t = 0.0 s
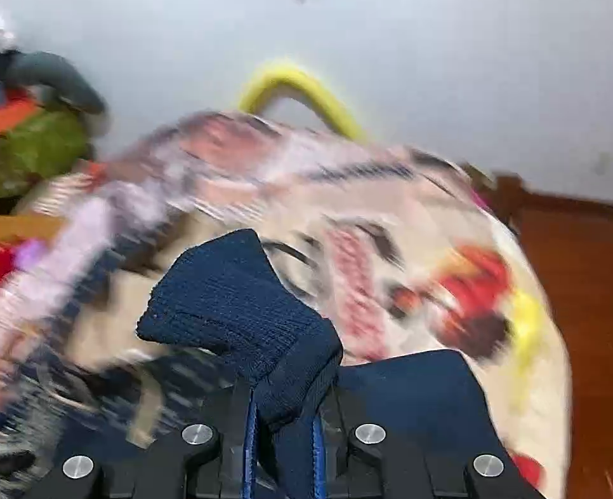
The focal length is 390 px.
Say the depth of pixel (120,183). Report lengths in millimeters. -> 683 millimetres
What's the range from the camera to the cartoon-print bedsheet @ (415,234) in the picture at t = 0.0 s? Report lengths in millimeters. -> 507 millimetres
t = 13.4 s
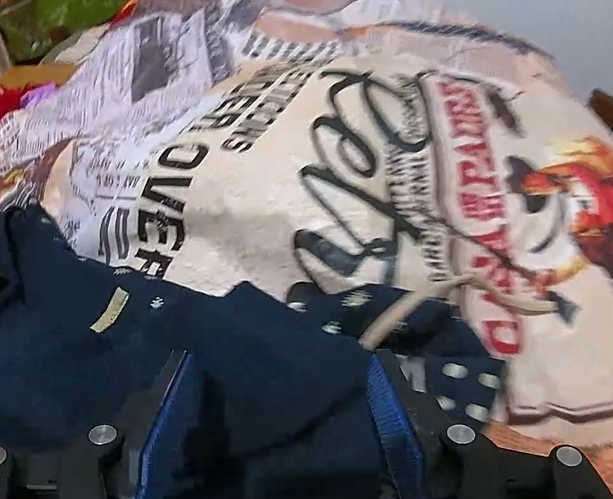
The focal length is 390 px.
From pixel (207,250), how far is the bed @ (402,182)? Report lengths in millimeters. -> 147 millimetres
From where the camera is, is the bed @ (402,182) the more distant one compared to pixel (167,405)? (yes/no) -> yes
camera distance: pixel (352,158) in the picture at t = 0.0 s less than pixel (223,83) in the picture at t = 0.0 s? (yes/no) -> yes
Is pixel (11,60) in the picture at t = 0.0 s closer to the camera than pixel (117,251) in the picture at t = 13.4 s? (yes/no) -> no
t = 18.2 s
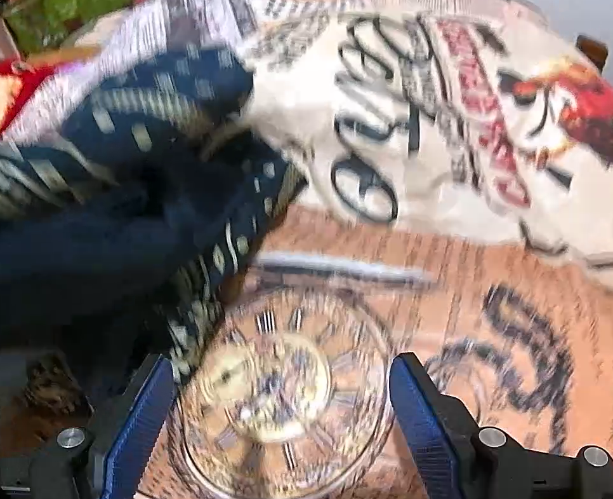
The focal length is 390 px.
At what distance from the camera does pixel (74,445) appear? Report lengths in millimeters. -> 66 millimetres
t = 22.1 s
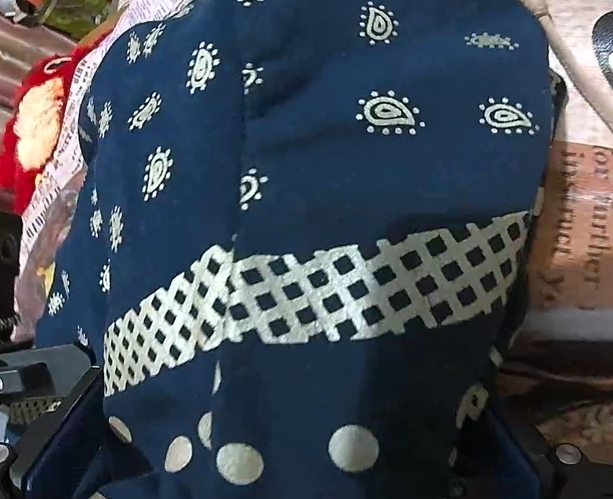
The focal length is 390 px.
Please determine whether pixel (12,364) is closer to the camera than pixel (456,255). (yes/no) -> no
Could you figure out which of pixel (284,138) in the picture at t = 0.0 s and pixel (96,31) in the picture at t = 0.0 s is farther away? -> pixel (96,31) in the picture at t = 0.0 s
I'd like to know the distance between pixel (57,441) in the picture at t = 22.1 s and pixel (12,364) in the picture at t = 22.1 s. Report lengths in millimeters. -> 58 millimetres
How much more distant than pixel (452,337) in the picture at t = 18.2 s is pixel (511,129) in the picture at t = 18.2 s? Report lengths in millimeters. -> 111 millimetres
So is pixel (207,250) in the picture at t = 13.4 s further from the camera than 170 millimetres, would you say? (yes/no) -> yes
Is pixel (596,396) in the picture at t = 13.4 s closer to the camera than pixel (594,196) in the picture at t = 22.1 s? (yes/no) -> no
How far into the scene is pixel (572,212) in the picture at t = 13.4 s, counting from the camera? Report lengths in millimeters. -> 261 millimetres
